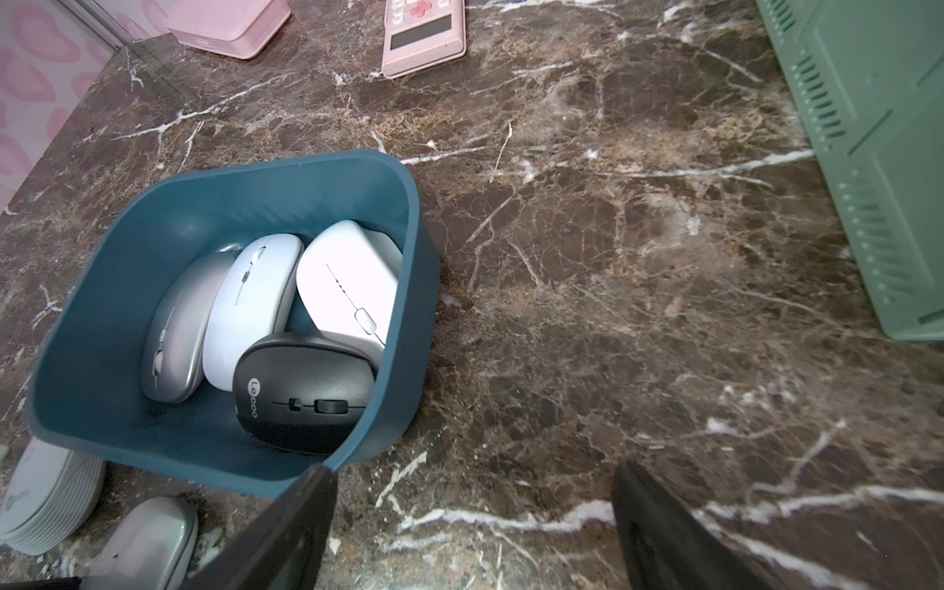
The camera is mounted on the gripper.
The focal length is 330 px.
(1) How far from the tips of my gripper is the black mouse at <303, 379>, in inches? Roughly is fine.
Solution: Approximately 5 inches.
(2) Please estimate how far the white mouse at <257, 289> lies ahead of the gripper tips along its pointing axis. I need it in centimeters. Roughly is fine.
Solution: Approximately 14 centimeters.
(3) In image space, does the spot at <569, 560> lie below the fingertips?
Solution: Yes.
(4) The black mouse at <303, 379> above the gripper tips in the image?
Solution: Yes.
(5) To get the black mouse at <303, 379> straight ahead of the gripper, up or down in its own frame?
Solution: Down.
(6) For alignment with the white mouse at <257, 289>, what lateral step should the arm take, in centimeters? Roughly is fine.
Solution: Left: 15 centimeters.
